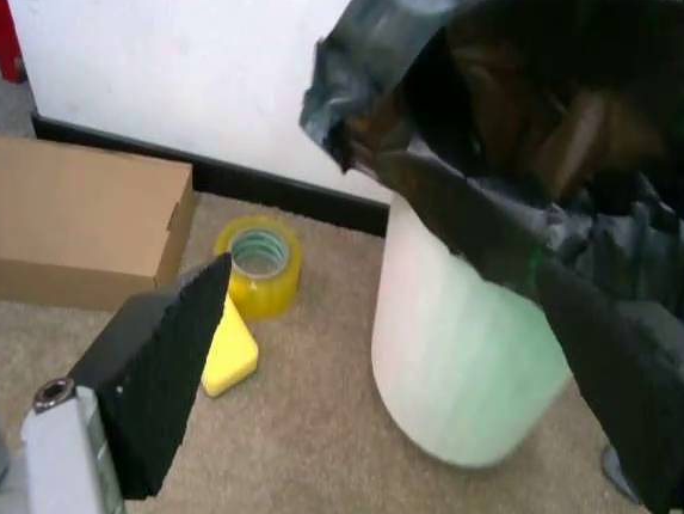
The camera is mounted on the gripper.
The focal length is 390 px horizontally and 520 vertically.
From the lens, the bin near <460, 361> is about 336 mm away.
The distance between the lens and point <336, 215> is 681 mm.
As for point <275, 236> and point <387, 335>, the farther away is point <275, 236>.
